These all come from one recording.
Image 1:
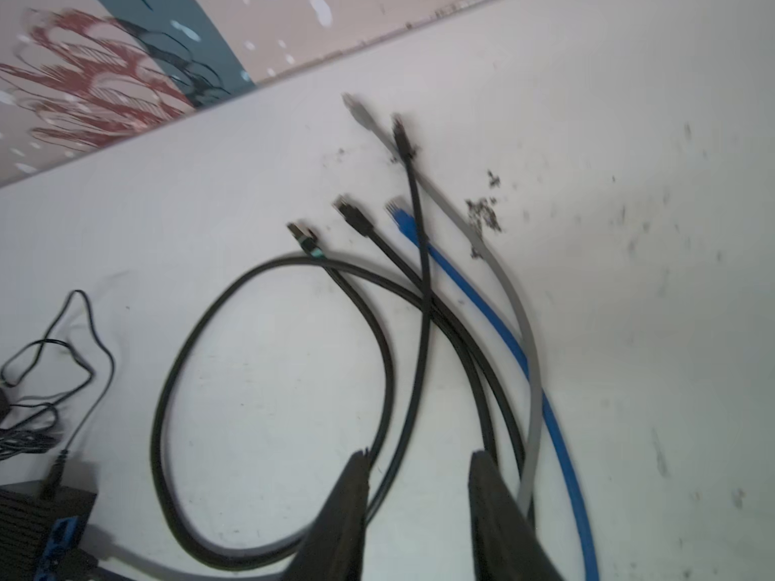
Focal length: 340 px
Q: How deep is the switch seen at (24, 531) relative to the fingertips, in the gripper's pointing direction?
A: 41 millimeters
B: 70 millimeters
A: B
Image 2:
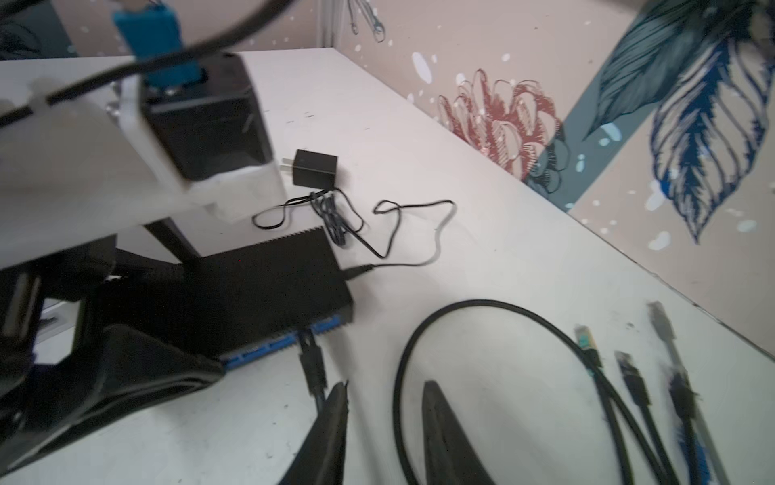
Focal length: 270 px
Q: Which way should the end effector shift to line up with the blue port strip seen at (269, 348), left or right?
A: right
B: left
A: B
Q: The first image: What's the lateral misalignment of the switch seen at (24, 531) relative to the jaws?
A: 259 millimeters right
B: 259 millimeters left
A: B
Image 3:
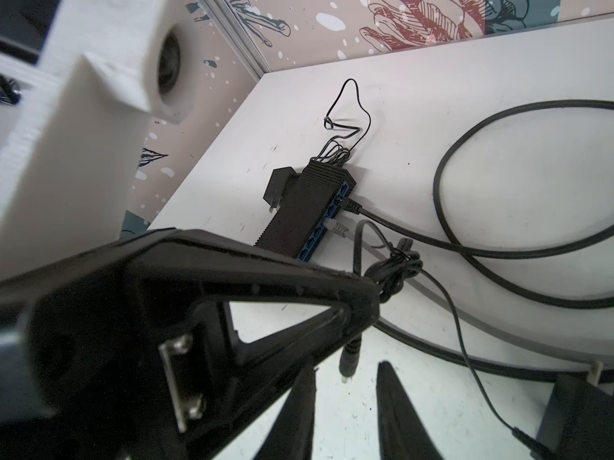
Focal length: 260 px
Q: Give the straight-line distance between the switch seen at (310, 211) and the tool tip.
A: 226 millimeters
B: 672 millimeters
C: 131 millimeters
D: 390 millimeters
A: A
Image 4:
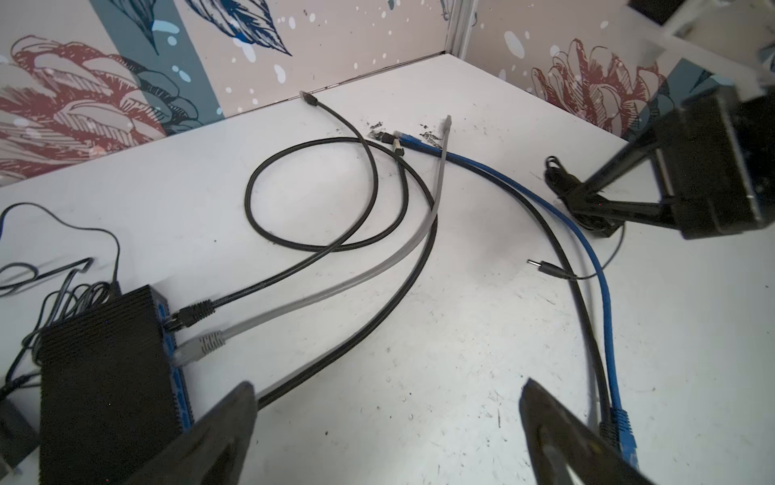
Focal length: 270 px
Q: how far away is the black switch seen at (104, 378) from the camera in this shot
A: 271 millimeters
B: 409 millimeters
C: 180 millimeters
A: C
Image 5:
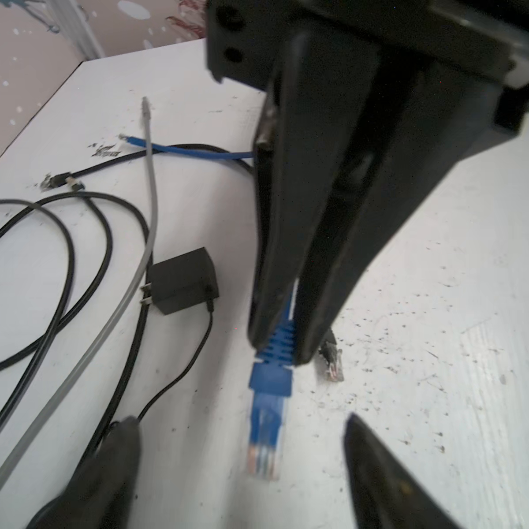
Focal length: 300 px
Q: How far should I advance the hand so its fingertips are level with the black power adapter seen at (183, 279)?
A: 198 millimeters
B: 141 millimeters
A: B
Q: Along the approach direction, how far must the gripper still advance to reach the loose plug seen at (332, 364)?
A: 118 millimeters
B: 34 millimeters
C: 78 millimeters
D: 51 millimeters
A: C
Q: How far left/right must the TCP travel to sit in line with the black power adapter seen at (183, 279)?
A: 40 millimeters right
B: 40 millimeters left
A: B
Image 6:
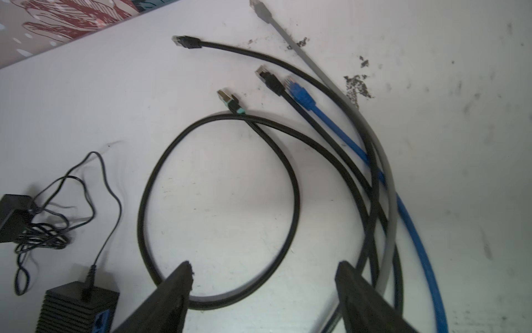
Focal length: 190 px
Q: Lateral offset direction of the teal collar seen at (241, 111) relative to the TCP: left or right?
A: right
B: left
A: B
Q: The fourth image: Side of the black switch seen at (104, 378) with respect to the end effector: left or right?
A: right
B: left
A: B
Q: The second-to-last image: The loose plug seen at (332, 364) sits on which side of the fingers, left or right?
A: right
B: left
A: A
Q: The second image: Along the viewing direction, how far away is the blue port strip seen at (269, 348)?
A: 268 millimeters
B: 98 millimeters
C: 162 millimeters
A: C
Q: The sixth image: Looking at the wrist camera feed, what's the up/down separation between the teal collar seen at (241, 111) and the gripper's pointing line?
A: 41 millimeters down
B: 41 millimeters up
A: B
